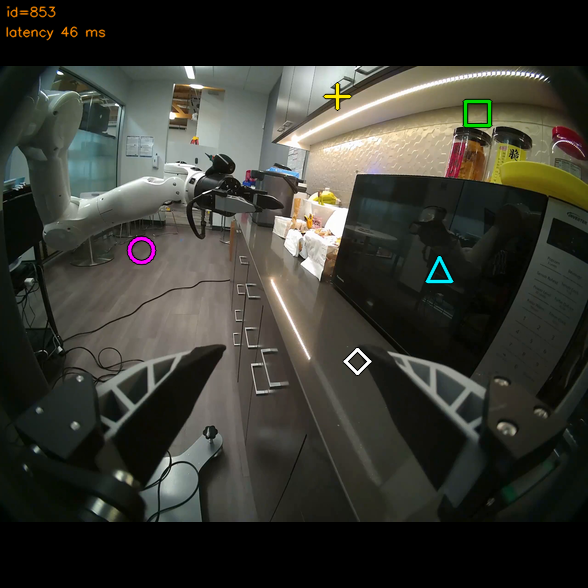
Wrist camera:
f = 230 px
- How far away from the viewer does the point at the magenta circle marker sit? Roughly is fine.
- approx. 312 centimetres
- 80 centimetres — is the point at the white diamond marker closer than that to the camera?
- yep
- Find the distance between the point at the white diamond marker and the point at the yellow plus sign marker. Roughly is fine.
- approx. 92 centimetres
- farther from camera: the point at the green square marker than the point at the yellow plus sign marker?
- nope
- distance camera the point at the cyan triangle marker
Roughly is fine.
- approx. 32 centimetres
